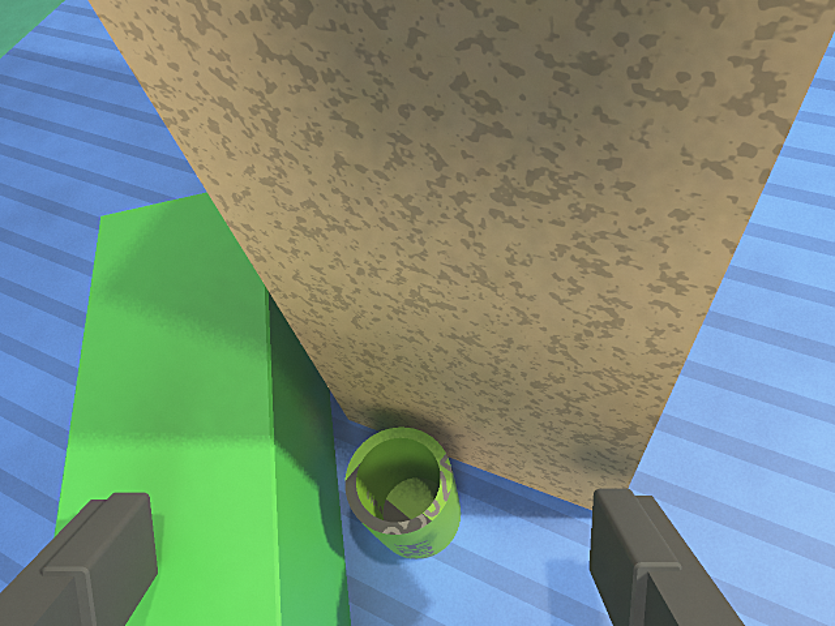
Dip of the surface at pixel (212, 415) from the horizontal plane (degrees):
0°
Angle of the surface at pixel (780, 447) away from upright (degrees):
90°
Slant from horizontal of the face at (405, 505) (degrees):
0°
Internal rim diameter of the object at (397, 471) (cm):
2.4 cm
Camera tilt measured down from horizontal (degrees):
57°
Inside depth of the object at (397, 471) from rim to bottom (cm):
3.5 cm
